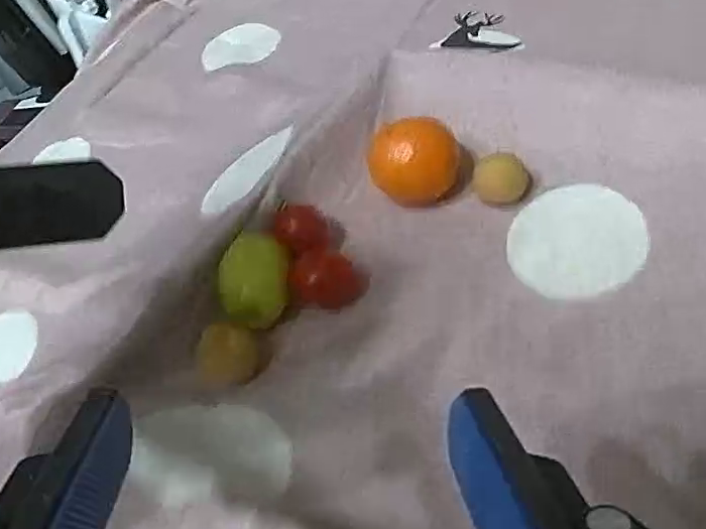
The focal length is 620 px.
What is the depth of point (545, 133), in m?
0.310
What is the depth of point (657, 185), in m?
0.267
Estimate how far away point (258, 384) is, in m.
0.267
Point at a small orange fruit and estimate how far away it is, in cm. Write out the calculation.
Pixel: (412, 154)
Endpoints: (367, 161), (460, 161)
Span in the image = 460 - 367 = 93 px
Real span ≈ 4.6 cm
Distance = focal length · real span / span in the image = 620 · 4.6 / 93 = 30.7 cm
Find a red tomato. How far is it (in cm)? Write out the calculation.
Pixel: (328, 281)
Endpoints: (290, 279), (362, 279)
Span in the image = 362 - 290 = 72 px
Real span ≈ 3.3 cm
Distance = focal length · real span / span in the image = 620 · 3.3 / 72 = 28.4 cm
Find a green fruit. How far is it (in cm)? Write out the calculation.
Pixel: (254, 268)
Endpoints: (250, 327), (254, 233)
Span in the image = √((254 - 250)² + (327 - 233)²) = 94 px
Real span ≈ 4.4 cm
Distance = focal length · real span / span in the image = 620 · 4.4 / 94 = 29.0 cm
